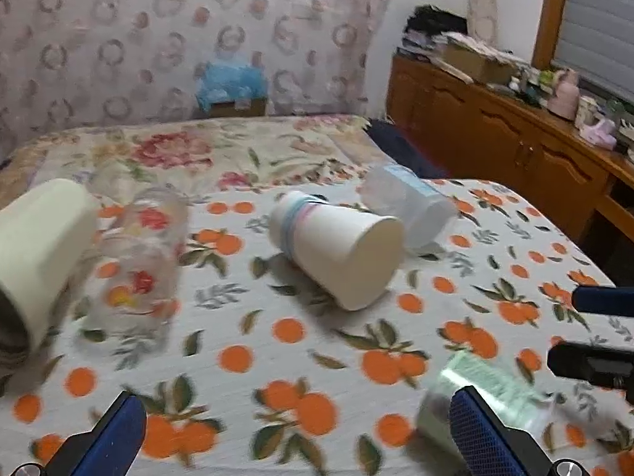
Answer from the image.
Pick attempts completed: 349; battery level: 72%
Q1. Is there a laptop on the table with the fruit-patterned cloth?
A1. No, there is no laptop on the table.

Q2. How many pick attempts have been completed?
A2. 349 pick attempts

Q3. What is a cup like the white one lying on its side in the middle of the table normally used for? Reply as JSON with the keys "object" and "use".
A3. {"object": "cup", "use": "holding drinks"}

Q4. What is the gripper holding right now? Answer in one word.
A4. Nothing

Q5. If you measured the white paper cup located at (343, 249) with a tape, what would you get along its longest side (mm)? Number only.
A5. 100

